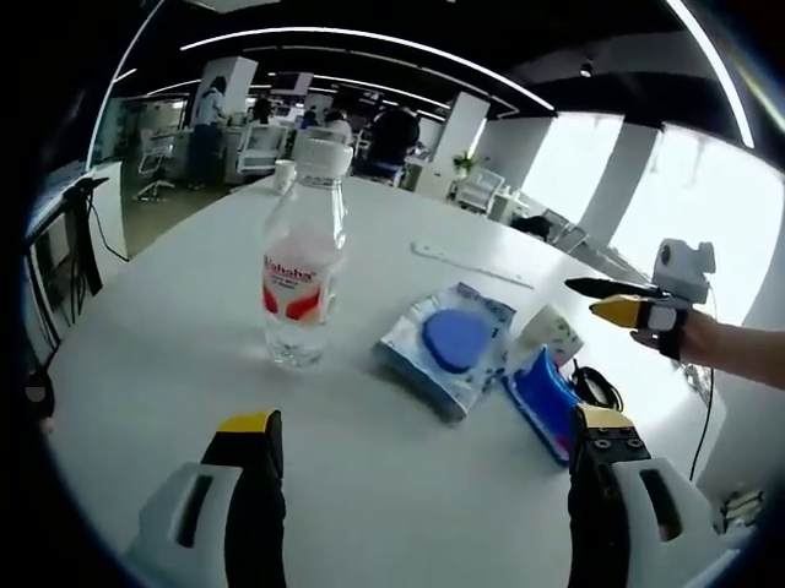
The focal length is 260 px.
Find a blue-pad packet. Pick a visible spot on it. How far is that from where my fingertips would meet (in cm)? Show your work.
Where the fingertips would meet: at (412, 402), depth ≈ 12.4 cm
Blue-pad packet: at (445, 346), depth ≈ 27.6 cm
Ahead = object depth - fingertip depth = 27.6 - 12.4 = 15.2 cm
Right of the fingertips ≈ 3.3 cm
Down from the fingertips ≈ -0.3 cm
Distance = √(ahead² + right² + down²) = √(15.2² + 3.3² + (-0.3)²) = 15.6 cm
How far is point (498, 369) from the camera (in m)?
0.28
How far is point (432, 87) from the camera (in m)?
4.38
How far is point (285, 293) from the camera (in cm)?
14.8
